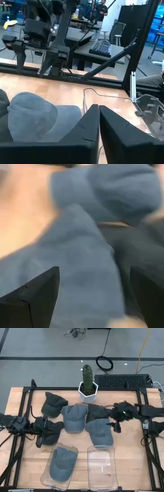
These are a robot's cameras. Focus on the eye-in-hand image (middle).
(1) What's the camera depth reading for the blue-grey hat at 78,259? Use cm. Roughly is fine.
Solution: ~19 centimeters.
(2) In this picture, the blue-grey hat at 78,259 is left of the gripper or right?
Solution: Left.
